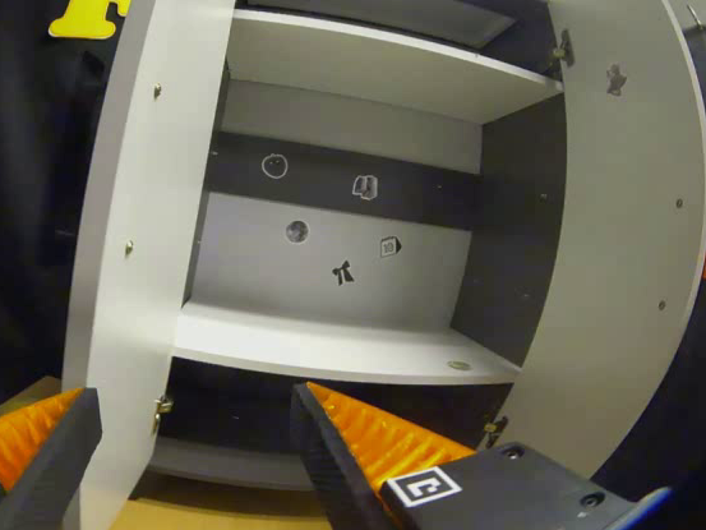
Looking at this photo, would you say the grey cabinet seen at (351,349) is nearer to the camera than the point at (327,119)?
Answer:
yes
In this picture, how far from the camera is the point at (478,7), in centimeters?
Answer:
That's 55.1cm.
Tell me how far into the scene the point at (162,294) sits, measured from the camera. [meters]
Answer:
Close to 0.299m.
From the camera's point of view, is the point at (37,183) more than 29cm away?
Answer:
yes
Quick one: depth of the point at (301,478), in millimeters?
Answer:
506mm or so.
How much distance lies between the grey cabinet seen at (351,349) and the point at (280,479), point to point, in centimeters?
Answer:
23.0cm
